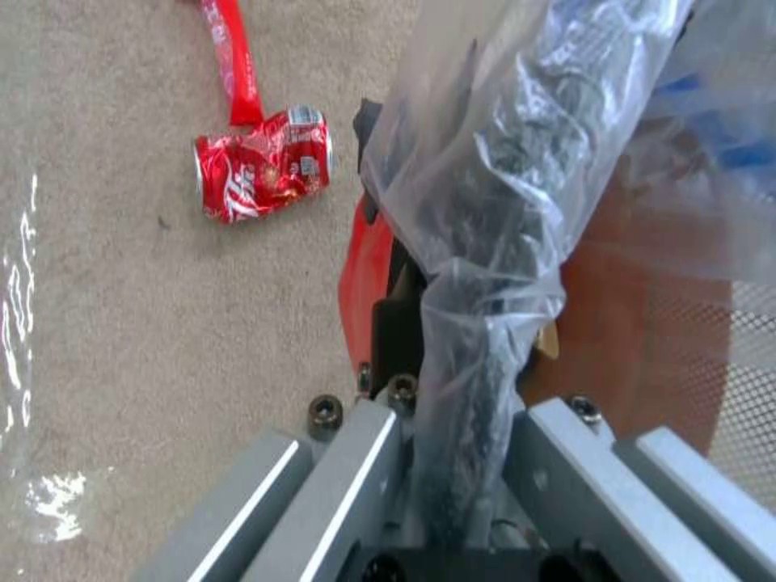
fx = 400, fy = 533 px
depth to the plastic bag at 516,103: 0.08 meters
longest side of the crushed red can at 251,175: 0.13 meters
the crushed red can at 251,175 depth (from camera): 0.38 meters
